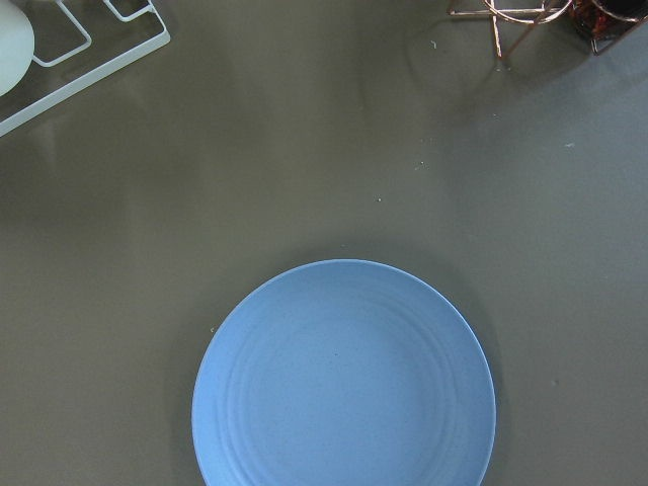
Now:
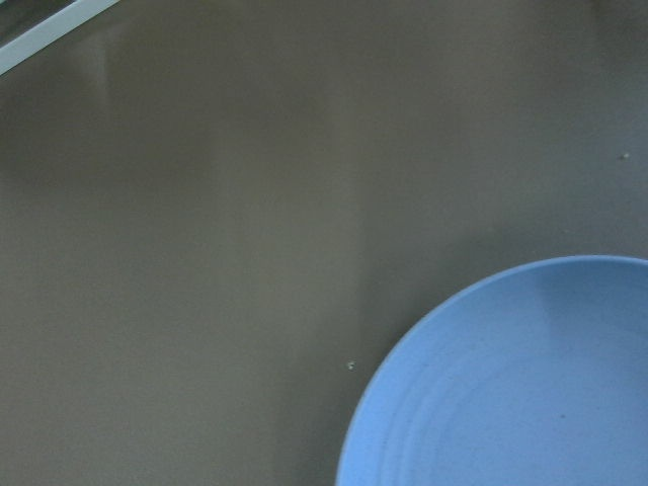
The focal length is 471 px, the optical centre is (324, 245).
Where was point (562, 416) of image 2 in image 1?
[338, 356]
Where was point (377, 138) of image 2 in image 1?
[230, 189]
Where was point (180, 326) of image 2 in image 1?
[103, 308]
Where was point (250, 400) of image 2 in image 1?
[148, 354]
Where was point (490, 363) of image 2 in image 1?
[295, 325]
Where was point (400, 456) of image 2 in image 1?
[240, 382]
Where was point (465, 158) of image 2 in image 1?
[284, 202]
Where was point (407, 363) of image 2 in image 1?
[240, 325]
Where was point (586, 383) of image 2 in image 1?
[352, 335]
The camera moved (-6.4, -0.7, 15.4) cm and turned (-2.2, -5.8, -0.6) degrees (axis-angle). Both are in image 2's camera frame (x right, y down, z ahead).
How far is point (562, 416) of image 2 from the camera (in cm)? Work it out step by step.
In image 1: (338, 356)
Lens distortion: small
Corrected for the turn = (338, 356) rotated by (2.2, 5.8, 0.6) degrees = (385, 338)
Shift in x = 385 - 562 = -177 px
Pixels from centre = 385 - 324 = 61 px
Depth = (focal length · move right - pixels from centre · move ahead) / shift = (471 · (-6.4) - 61 · 15.4) / (-177) = (-3014.4 - 939.4) / (-177) = -3953.8 / (-177) = 22.3 cm
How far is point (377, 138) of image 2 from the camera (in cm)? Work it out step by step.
In image 1: (230, 189)
Lens distortion: small
Corrected for the turn = (230, 189) rotated by (2.2, 5.8, 0.6) degrees = (279, 171)
Shift in x = 279 - 377 = -98 px
Pixels from centre = 279 - 324 = -45 px
Depth = (focal length · move right - pixels from centre · move ahead) / shift = (471 · (-6.4) - (-45) · 15.4) / (-98) = (-3014.4 - (-693)) / (-98) = -2321.4 / (-98) = 23.7 cm
